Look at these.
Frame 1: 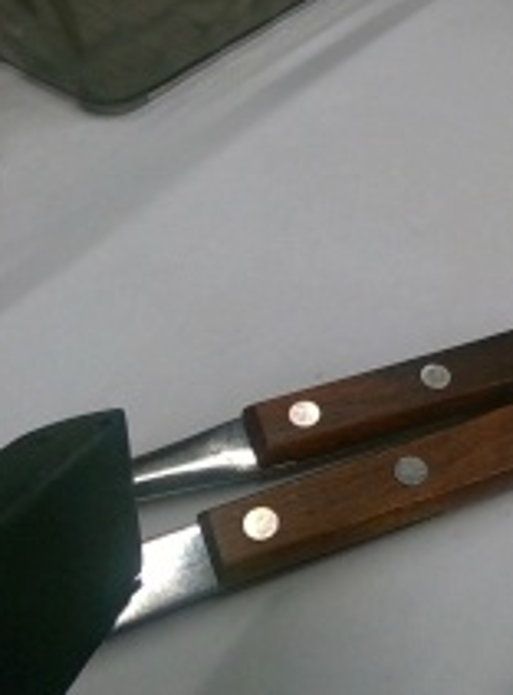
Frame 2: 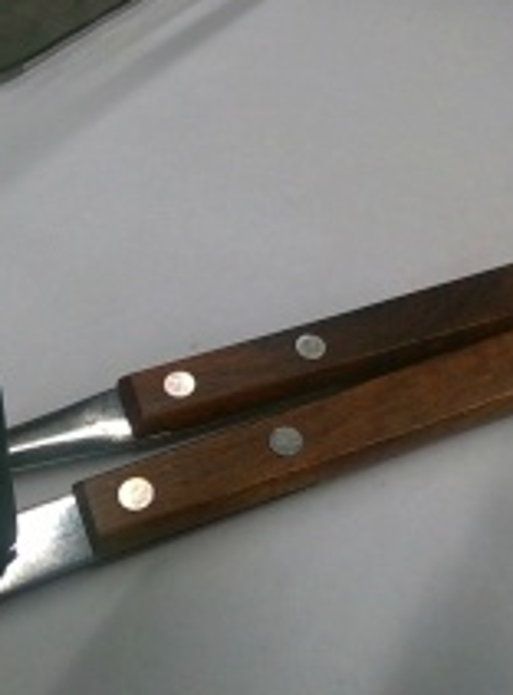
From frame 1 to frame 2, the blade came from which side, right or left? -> Right
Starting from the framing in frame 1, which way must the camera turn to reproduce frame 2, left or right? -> Right
